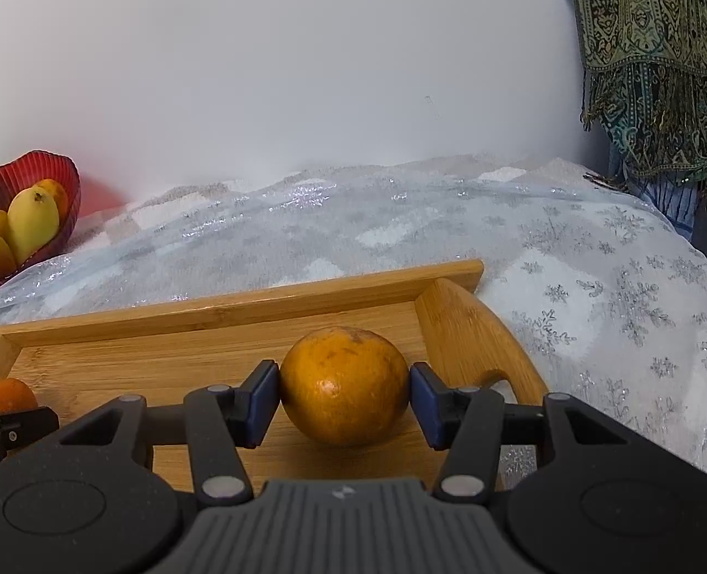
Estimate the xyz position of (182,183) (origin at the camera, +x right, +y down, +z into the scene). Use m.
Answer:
(-0.243, -0.146, 0.533)

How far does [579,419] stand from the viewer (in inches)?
3.14

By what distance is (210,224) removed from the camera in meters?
0.380

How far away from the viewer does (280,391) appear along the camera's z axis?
0.433ft

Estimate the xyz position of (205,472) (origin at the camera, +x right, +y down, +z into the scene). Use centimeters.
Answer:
(-2.5, 3.2, 6.2)

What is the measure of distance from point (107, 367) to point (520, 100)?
0.563 metres

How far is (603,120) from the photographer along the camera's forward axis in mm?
380

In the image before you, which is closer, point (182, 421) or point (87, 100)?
point (182, 421)

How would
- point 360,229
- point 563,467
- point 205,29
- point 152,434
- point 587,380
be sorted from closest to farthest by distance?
point 563,467 → point 152,434 → point 587,380 → point 360,229 → point 205,29

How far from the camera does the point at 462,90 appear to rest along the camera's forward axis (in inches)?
19.00

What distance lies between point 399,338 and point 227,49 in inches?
16.92

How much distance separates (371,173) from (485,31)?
25.5 centimetres

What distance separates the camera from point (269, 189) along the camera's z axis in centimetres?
42.4

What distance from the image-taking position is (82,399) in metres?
0.198

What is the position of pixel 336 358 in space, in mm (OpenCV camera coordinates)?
(-5, 23, 127)

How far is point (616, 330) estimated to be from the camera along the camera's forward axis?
8.16 inches

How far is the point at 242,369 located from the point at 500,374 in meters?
0.129

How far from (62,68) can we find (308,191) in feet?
1.376

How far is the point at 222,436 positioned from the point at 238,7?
0.506 metres

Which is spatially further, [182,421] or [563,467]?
[182,421]

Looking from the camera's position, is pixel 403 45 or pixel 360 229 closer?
pixel 360 229

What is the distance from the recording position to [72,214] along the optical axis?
1.332ft

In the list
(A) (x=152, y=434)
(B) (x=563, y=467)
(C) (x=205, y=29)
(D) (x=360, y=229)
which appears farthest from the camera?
(C) (x=205, y=29)
